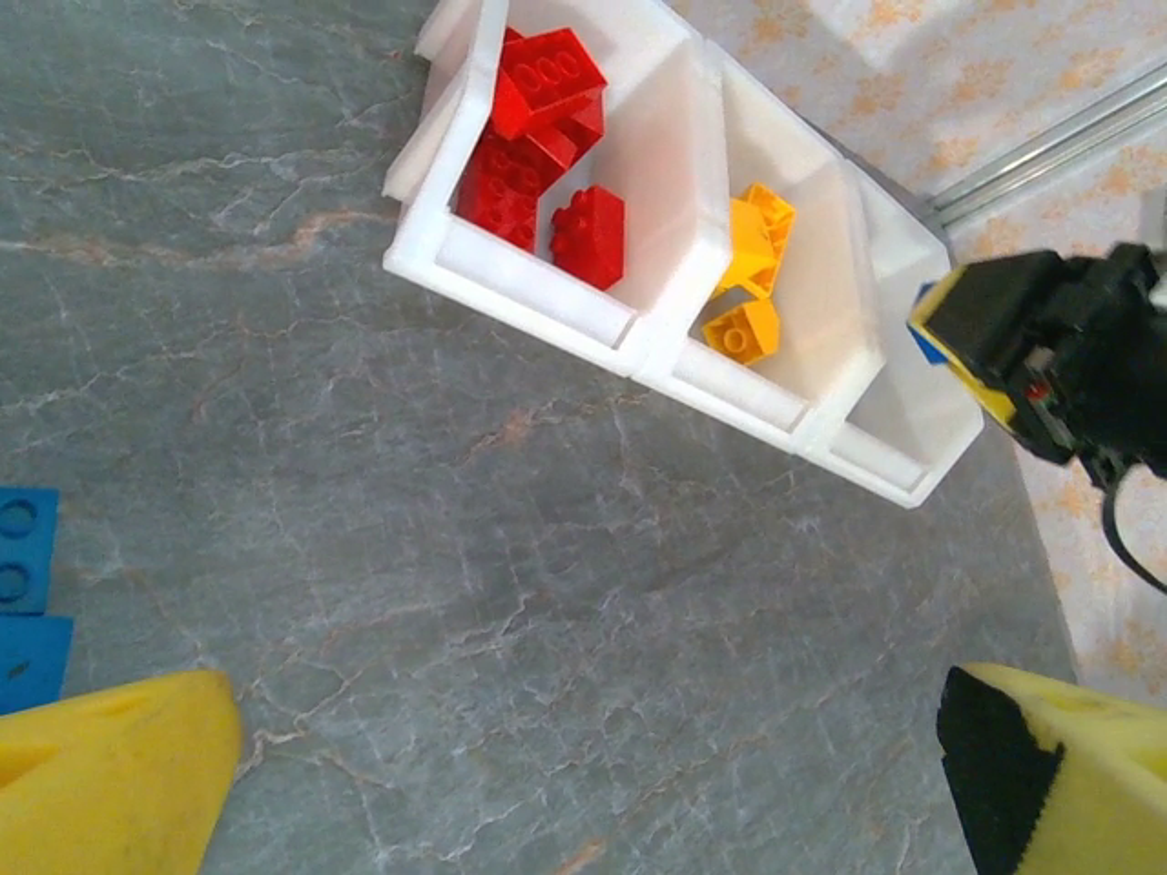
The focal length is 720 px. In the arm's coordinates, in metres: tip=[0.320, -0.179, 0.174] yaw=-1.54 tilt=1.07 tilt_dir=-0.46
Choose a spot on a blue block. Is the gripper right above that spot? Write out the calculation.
Blue block: pixel (30, 566)
Where the gripper would land: (228, 742)
Error right in the image ~ -0.060 m
Error up in the image ~ 0.038 m
Image right, in the arm's axes = (cos(yaw), sin(yaw)) = (cos(-1.54), sin(-1.54)) = (0.031, -1.000)
Image up, in the arm's axes = (-sin(yaw), cos(yaw)) = (1.000, 0.031)
Move = error right * image right + error up * image up = -0.060 * (0.031, -1.000) + 0.038 * (1.000, 0.031) = (0.036, 0.061) m
New position = tip + move = (0.320, -0.179) + (0.036, 0.061) = (0.356, -0.118) m
Distance to move = sqrt(0.036**2 + 0.061**2) = 0.071 m
Lined up (within 0.02 m)? 0.071 >= 0.02, so no
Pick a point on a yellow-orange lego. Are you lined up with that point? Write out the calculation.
Yellow-orange lego: pixel (743, 336)
Where the gripper would land: (228, 742)
Error right in the image ~ 0.222 m
Error up in the image ~ 0.211 m
Image right, in the arm's axes = (cos(yaw), sin(yaw)) = (cos(-1.54), sin(-1.54)) = (0.031, -1.000)
Image up, in the arm's axes = (-sin(yaw), cos(yaw)) = (1.000, 0.031)
Move = error right * image right + error up * image up = 0.222 * (0.031, -1.000) + 0.211 * (1.000, 0.031) = (0.218, -0.215) m
New position = tip + move = (0.320, -0.179) + (0.218, -0.215) = (0.538, -0.394) m
Distance to move = sqrt(0.218**2 + (-0.215)**2) = 0.306 m
Lined up (within 0.02 m)? 0.306 >= 0.02, so no
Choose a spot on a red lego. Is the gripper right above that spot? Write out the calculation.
Red lego: pixel (589, 226)
Where the gripper would land: (228, 742)
Error right in the image ~ 0.107 m
Error up in the image ~ 0.222 m
Image right, in the arm's axes = (cos(yaw), sin(yaw)) = (cos(-1.54), sin(-1.54)) = (0.031, -1.000)
Image up, in the arm's axes = (-sin(yaw), cos(yaw)) = (1.000, 0.031)
Move = error right * image right + error up * image up = 0.107 * (0.031, -1.000) + 0.222 * (1.000, 0.031) = (0.225, -0.100) m
New position = tip + move = (0.320, -0.179) + (0.225, -0.100) = (0.545, -0.279) m
Distance to move = sqrt(0.225**2 + (-0.100)**2) = 0.246 m
Lined up (within 0.02 m)? 0.246 >= 0.02, so no
